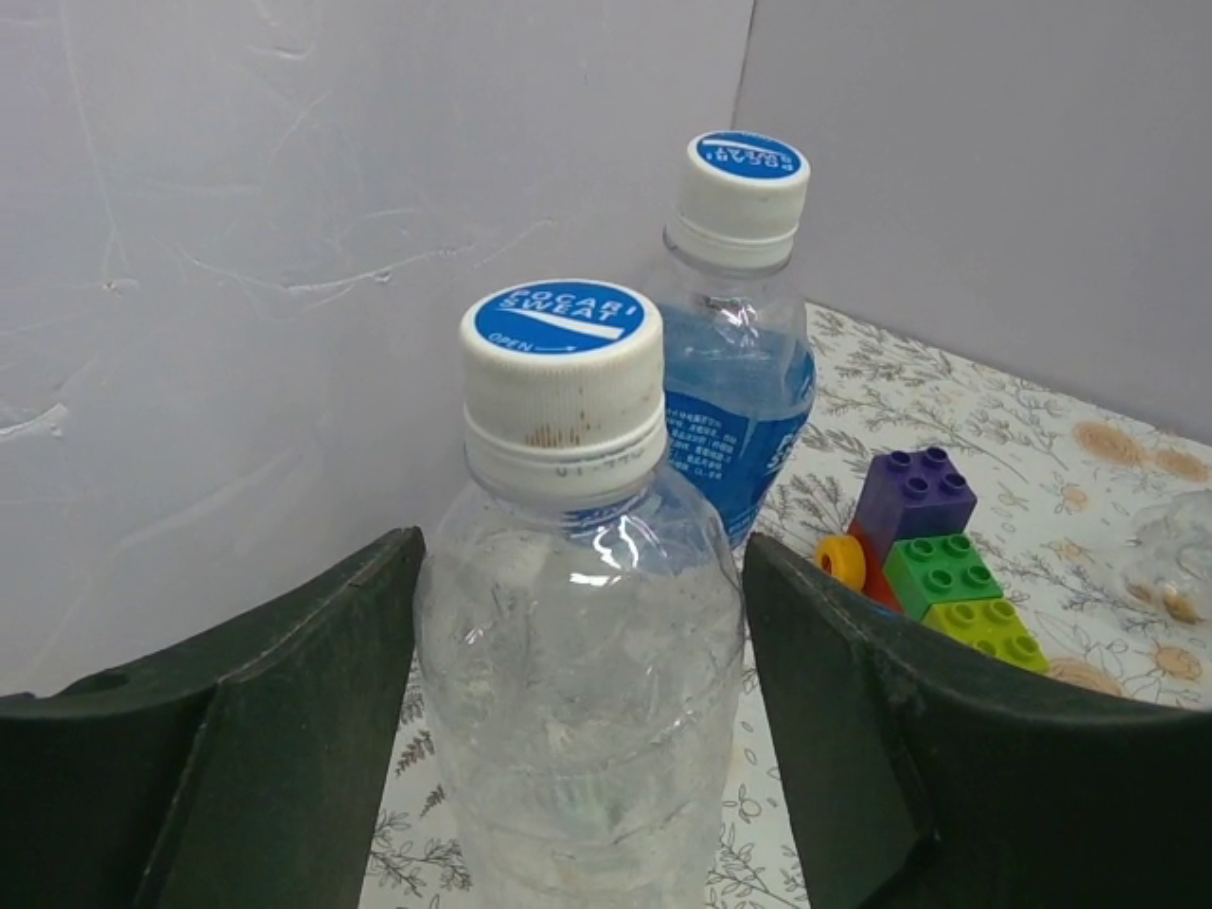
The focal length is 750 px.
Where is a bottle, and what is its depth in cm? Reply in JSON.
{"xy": [582, 625], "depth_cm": 12.1}
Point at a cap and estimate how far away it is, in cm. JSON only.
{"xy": [561, 355], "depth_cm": 10.4}
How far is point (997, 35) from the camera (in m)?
0.409
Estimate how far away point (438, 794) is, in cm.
26.3
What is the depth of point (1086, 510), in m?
0.399
